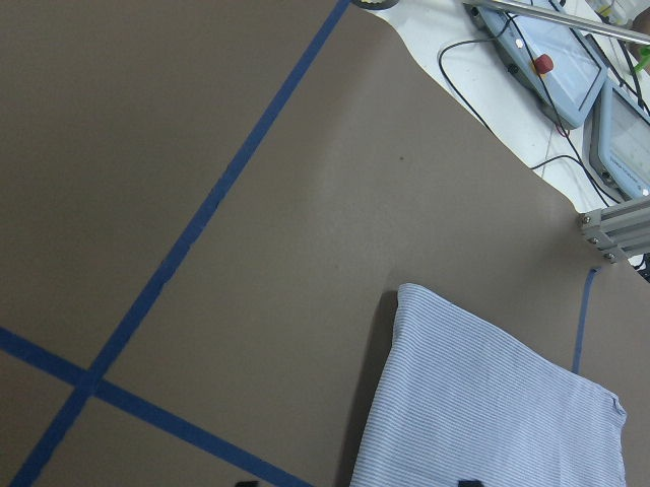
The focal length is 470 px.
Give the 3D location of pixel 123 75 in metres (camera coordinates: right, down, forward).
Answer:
(-0.137, -0.116, 0.320)

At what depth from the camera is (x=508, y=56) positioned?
0.75m

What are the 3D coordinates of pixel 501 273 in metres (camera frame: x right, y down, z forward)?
(0.174, 0.027, 0.468)

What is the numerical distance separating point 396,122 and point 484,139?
0.12m

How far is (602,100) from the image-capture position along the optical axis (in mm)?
861

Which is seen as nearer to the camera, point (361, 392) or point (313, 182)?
point (361, 392)

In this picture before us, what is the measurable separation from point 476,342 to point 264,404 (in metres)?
0.20

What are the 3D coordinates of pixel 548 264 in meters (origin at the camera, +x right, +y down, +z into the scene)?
(0.242, 0.020, 0.511)

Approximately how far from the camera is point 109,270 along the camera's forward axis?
28.3 cm

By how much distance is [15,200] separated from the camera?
0.27m

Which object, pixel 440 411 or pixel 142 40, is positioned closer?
pixel 142 40

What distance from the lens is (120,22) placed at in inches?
12.98

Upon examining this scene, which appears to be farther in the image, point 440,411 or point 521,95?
point 521,95

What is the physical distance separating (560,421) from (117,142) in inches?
17.94

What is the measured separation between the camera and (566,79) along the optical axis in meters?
0.80

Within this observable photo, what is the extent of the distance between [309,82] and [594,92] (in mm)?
671

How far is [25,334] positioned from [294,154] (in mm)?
219

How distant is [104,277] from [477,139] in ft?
1.29

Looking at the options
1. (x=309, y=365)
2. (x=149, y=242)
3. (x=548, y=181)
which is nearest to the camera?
(x=149, y=242)

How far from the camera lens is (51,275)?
0.874ft

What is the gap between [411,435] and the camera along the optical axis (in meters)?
0.36

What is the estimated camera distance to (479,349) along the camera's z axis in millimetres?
413

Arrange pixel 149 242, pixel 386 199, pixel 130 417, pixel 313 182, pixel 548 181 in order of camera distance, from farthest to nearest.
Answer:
pixel 548 181
pixel 386 199
pixel 313 182
pixel 149 242
pixel 130 417
